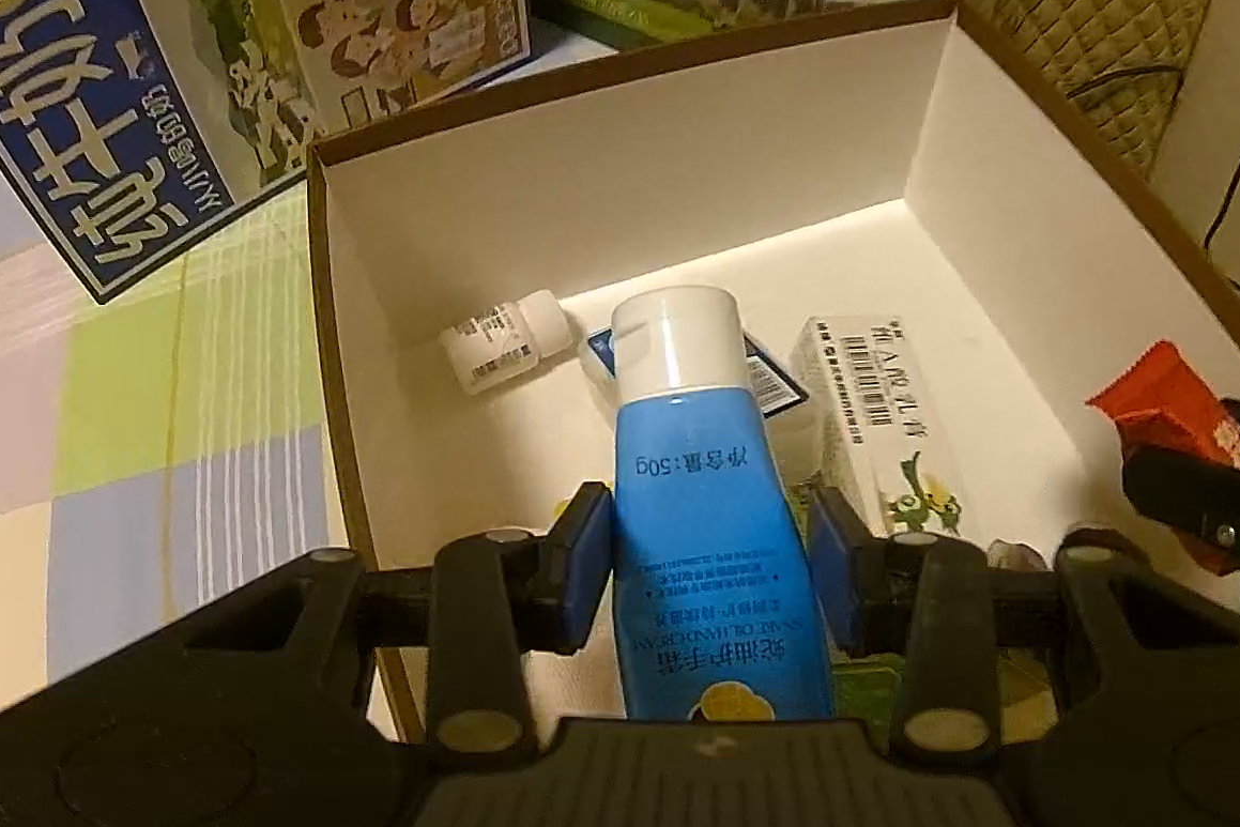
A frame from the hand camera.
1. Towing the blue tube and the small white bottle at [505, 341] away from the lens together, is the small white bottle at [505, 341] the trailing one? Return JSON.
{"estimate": "no"}
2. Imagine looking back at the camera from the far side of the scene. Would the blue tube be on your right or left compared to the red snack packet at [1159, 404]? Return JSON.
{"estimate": "right"}
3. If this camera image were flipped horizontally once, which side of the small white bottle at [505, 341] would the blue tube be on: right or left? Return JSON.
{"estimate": "left"}
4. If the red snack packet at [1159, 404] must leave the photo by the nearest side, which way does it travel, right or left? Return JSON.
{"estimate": "right"}
